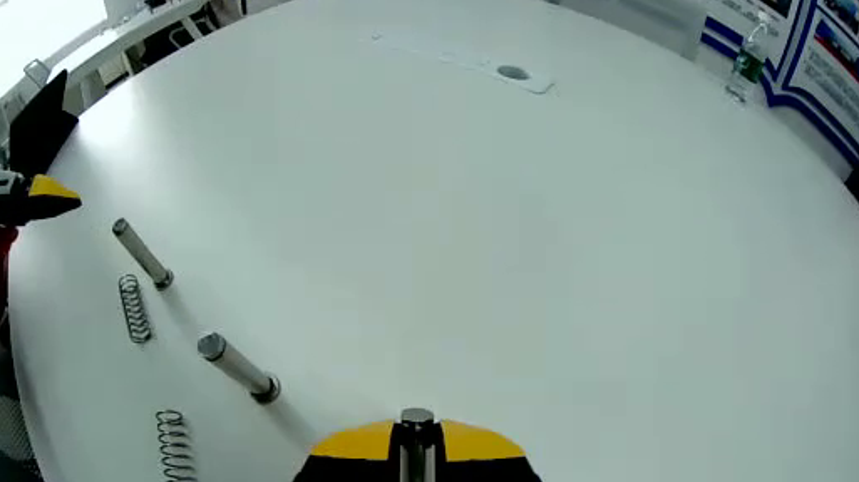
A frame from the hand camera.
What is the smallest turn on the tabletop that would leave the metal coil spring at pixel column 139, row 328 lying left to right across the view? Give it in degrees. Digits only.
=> 48
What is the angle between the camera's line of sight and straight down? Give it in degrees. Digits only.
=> 39
